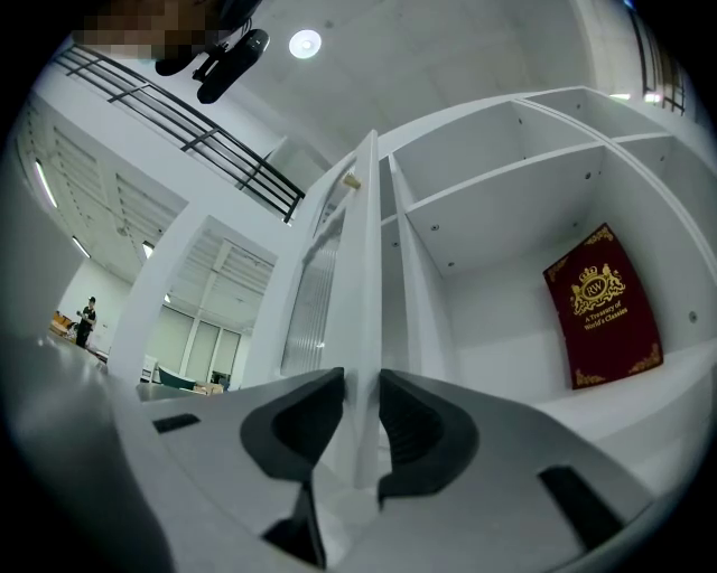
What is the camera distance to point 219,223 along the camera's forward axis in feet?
4.06

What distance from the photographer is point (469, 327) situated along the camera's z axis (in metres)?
0.34

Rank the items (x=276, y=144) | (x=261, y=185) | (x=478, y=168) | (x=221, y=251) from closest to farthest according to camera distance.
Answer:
(x=478, y=168)
(x=221, y=251)
(x=261, y=185)
(x=276, y=144)

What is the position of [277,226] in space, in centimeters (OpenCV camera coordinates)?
(-93.9, -66.2, 172.7)

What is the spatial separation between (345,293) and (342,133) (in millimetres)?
5081

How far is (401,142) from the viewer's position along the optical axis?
106.0 centimetres

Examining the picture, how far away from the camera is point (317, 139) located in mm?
2936

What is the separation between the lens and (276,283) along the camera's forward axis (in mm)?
1321

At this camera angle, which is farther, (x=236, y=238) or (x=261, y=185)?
(x=261, y=185)

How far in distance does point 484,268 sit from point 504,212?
0.549 feet

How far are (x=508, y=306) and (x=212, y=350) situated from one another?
725.5 centimetres

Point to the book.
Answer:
[601,302]

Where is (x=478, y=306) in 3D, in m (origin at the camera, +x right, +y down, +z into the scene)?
(0.272, 0.047, 0.345)

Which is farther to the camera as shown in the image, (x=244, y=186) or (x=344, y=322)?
(x=244, y=186)

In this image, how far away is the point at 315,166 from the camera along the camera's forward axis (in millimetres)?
3250

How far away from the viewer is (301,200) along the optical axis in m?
2.37

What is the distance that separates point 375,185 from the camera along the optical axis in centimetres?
21.4

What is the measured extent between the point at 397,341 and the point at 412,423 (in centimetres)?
38.9
